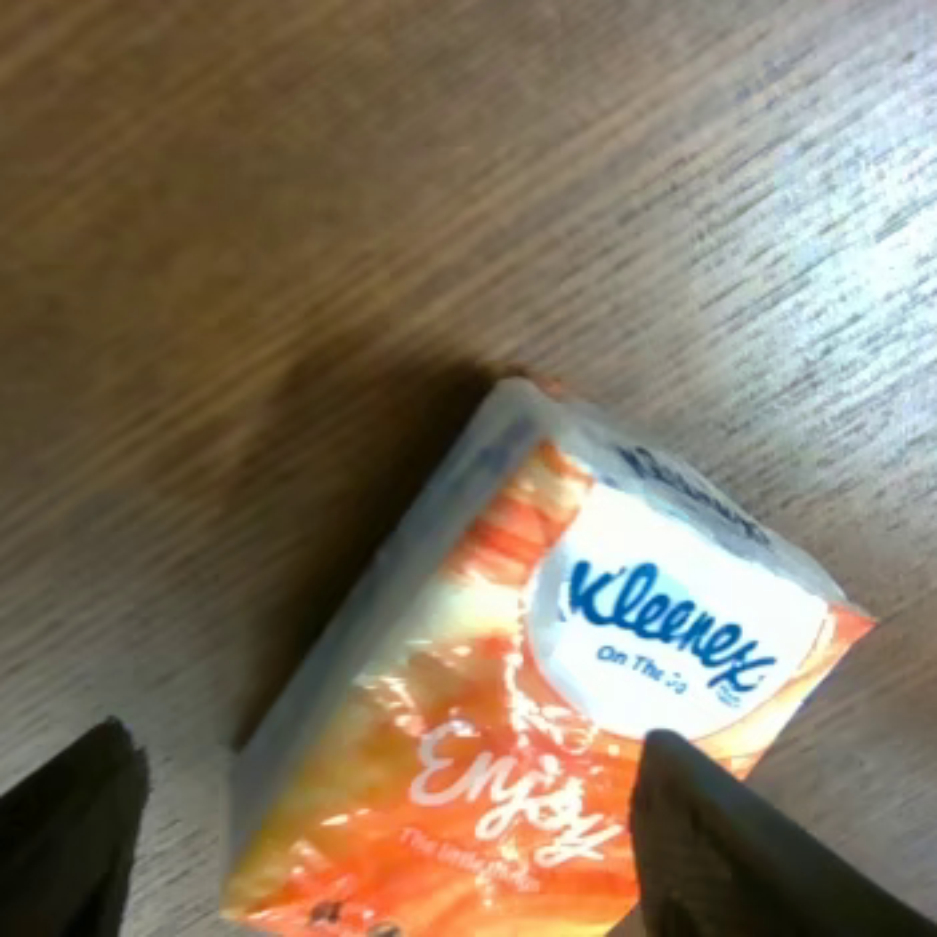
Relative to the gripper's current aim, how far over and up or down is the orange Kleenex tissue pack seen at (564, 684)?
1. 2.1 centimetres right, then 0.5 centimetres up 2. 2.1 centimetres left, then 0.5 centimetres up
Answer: 1.
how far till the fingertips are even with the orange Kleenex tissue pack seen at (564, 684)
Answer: 0.9 centimetres
